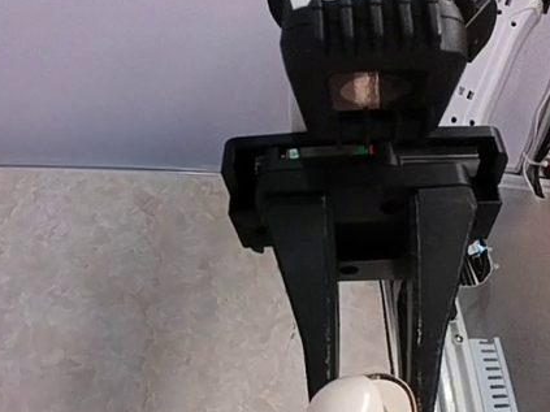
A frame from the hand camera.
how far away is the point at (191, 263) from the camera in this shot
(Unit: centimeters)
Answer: 50.9
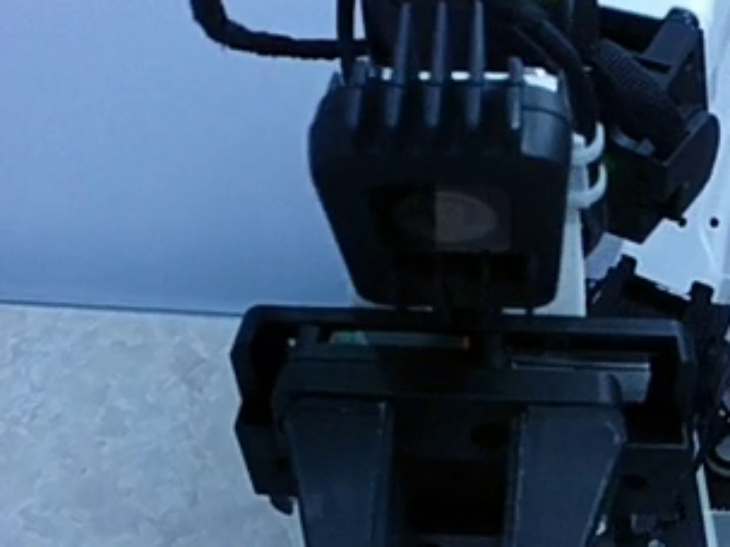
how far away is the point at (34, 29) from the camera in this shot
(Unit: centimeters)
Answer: 67.8
